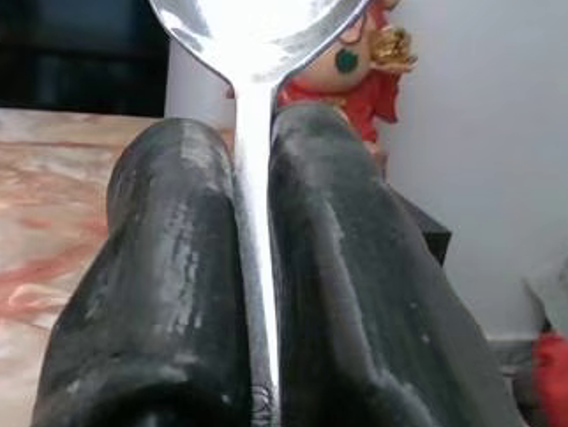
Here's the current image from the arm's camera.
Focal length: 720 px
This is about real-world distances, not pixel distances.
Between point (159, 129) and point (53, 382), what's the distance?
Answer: 3.9 cm
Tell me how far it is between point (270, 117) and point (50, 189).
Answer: 55.5 cm
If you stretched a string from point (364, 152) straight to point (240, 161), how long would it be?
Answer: 1.9 cm
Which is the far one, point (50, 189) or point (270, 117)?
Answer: point (50, 189)
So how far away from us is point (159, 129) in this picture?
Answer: 9.7 cm
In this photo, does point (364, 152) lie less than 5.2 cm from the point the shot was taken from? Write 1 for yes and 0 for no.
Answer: 0
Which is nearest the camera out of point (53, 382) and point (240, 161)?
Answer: point (53, 382)
